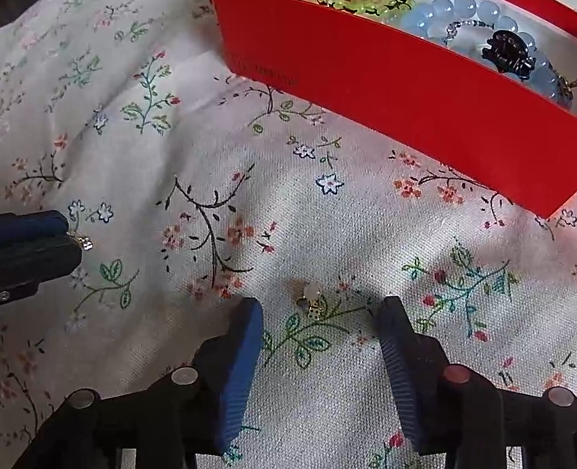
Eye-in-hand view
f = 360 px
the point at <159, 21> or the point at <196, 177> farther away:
the point at <159, 21>
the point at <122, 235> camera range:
15 cm
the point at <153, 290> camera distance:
13 cm
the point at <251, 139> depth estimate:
15 cm
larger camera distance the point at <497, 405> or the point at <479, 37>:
the point at <479, 37>
